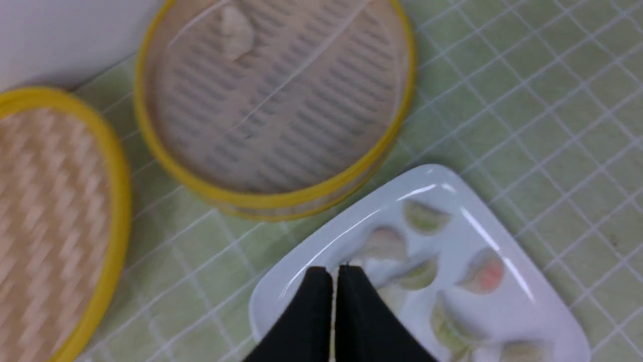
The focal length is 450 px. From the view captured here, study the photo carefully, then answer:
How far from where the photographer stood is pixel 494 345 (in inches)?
15.76

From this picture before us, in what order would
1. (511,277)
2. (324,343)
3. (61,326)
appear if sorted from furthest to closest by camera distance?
(511,277)
(61,326)
(324,343)

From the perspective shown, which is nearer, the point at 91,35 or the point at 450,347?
the point at 450,347

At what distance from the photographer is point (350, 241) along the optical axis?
424 millimetres

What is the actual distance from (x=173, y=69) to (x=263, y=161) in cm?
13.2

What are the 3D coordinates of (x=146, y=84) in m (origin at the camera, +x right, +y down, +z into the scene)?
(-0.163, -0.095, 0.421)

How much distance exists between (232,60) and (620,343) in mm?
451

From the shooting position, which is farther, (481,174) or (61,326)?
(481,174)

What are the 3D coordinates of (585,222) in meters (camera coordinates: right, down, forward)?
(0.252, 0.034, 0.439)

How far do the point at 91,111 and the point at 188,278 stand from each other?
17.1cm

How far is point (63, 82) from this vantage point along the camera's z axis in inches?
18.78

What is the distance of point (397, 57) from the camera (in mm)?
449

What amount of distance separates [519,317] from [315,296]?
1.212 ft

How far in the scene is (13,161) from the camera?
1.413ft

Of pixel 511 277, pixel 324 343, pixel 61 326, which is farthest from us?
pixel 511 277

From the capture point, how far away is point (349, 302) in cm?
9.5

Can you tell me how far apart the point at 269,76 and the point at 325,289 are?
0.384m

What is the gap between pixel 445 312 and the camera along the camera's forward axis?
39.8 cm

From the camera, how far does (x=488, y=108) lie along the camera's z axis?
47.4cm

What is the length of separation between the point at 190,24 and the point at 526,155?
36.7 cm

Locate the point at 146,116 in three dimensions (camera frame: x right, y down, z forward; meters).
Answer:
(-0.155, -0.062, 0.401)

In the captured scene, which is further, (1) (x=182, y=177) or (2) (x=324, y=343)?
(1) (x=182, y=177)

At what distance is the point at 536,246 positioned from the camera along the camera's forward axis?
432mm
